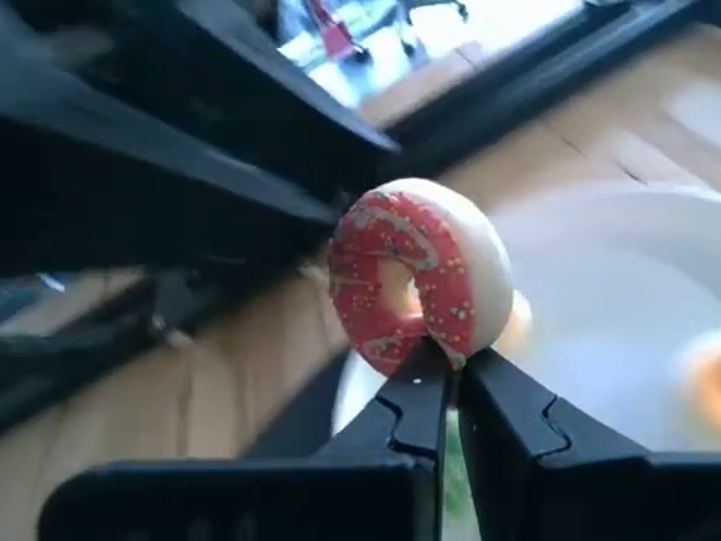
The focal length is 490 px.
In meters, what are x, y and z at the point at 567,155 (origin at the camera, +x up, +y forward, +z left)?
(0.071, 0.289, -0.127)

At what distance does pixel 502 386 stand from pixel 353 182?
0.067 meters

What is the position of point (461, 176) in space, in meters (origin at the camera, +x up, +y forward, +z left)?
(0.065, 0.331, -0.071)

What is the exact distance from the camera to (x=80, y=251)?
111 mm

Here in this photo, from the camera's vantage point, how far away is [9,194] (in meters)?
0.101

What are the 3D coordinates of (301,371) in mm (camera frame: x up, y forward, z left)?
(-58, 284, 33)

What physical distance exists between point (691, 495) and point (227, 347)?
32.7 centimetres

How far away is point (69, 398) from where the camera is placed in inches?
15.84

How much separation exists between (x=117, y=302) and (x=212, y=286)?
0.387ft

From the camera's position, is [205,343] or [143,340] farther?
[143,340]

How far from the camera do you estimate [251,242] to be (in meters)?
0.101

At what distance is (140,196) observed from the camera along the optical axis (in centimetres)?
9.7

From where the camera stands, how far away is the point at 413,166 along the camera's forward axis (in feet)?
1.148

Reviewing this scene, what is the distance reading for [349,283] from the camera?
11.8cm

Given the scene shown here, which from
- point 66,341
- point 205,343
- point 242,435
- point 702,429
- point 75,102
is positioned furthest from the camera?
point 66,341

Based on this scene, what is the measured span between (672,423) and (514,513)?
0.135 metres

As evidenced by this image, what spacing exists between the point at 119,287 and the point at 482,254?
414mm

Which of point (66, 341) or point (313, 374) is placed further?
point (66, 341)

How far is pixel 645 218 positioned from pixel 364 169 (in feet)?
0.529

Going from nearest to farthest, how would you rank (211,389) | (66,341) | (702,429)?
(702,429)
(211,389)
(66,341)

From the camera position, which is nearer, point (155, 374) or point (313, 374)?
point (313, 374)

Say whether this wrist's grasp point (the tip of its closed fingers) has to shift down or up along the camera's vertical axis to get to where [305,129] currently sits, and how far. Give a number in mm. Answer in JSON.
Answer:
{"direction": "up", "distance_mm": 53}

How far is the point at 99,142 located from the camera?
9.0 cm

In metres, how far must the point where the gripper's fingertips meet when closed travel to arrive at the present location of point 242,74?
0.083

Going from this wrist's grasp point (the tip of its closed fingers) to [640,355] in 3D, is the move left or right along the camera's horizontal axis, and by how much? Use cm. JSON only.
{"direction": "right", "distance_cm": 9.1}

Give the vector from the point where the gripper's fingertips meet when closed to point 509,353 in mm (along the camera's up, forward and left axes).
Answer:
(-18, 102, -45)

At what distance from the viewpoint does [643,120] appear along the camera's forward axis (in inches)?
10.83
